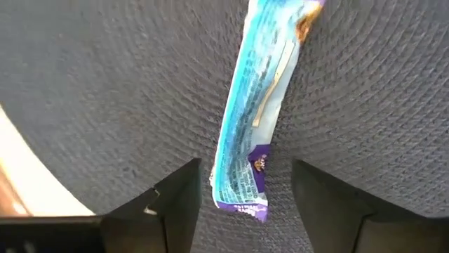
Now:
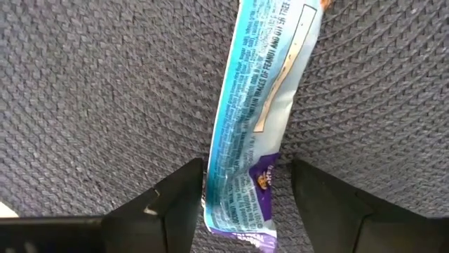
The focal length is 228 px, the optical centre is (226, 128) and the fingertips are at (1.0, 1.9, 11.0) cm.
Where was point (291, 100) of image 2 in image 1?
[279, 104]
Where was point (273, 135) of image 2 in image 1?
[266, 129]
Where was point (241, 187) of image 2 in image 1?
[242, 167]
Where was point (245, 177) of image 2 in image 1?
[245, 161]
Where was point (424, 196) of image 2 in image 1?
[391, 185]
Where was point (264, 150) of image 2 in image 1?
[259, 140]
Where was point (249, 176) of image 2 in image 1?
[248, 160]
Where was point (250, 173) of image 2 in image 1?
[249, 158]
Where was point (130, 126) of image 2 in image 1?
[160, 127]
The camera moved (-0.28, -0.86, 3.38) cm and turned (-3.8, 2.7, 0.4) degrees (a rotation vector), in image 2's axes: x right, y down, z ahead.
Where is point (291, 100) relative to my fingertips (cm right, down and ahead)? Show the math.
Match in image 1: (279, 104)
Lens distortion: small
Without the rotation = (279, 104) rotated by (3.8, -2.7, -0.4) degrees = (268, 89)
Parallax in x = 268 − 291 = -23 px
Pixels from centre = 268 − 226 = 42 px
Depth = (focal length × move right − pixels from centre × move ahead) / parallax = (228 × (-0.28) − 42 × 3.38) / (-23) = (-63.84 − 141.96) / (-23) = -205.8 / (-23) = 8.9 cm
Right of the camera = (x − centre x) × depth / focal length = (291 − 226) × 8.9 / 228 = 2.5 cm
Down from the camera = (y − centre y) × depth / focal length = (100 − 128) × 8.9 / 228 = -1.1 cm
Offset = (right, down, depth) − fingertips = (2.5, -1.1, 8.9) − (1.0, 1.9, 11.0) = (1.5, -3.0, -2.1) cm
Between the fingers? no
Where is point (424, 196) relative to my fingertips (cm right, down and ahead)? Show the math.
Match in image 1: (391, 185)
Lens distortion: small
Without the rotation = (391, 185) rotated by (3.8, -2.7, -0.4) degrees = (373, 167)
Parallax in x = 373 − 424 = -51 px
Pixels from centre = 373 − 226 = 147 px
Depth = (focal length × move right − pixels from centre × move ahead) / parallax = (228 × (-0.28) − 147 × 3.38) / (-51) = (-63.84 − 496.86) / (-51) = -560.7 / (-51) = 11.0 cm
Right of the camera = (x − centre x) × depth / focal length = (424 − 226) × 11.0 / 228 = 9.6 cm
Down from the camera = (y − centre y) × depth / focal length = (196 − 128) × 11.0 / 228 = 3.3 cm
Offset = (right, down, depth) − fingertips = (9.6, 3.3, 11.0) − (1.0, 1.9, 11.0) = (8.6, 1.4, 0.0) cm
Between the fingers? no
